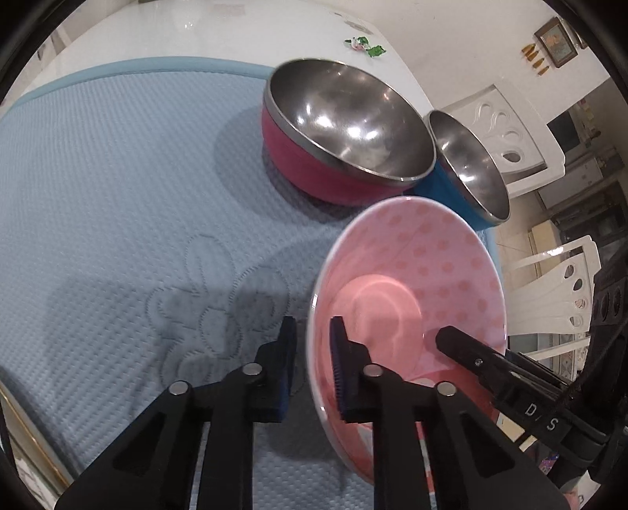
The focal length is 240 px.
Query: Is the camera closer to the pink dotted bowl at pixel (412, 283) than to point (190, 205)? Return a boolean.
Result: False
